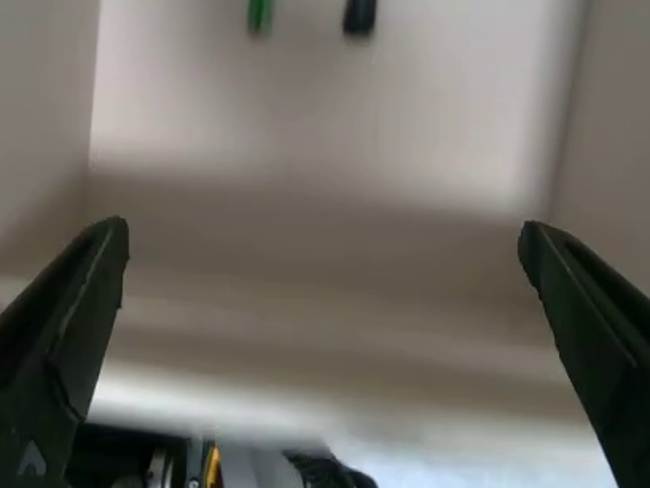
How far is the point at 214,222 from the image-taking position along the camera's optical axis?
1.228 feet

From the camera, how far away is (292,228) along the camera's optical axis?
0.377m

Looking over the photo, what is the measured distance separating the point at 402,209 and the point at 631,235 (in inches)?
5.73

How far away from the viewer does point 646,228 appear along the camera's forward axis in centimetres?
26.4

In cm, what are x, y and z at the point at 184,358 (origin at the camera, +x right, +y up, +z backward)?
(-6.3, -5.0, -22.6)

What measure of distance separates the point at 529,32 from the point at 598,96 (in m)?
0.077

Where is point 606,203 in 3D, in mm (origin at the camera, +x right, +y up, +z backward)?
(156, 23, -301)

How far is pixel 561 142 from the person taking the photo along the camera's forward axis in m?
0.362

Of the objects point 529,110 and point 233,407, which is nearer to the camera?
point 233,407

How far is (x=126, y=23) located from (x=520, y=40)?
0.897 ft

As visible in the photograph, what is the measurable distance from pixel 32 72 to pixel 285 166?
6.63 inches

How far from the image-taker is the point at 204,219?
14.71 inches

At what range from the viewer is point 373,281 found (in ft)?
1.254

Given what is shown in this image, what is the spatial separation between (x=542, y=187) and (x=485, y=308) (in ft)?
0.309

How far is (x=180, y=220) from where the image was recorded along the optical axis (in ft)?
1.223

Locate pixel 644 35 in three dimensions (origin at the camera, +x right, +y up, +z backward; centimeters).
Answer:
(16.6, 10.9, -28.3)

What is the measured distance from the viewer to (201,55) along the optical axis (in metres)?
0.360

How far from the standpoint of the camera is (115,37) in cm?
35.3

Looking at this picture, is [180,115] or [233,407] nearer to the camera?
[233,407]

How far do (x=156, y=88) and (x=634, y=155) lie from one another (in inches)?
11.70

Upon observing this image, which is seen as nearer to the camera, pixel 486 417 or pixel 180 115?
pixel 486 417
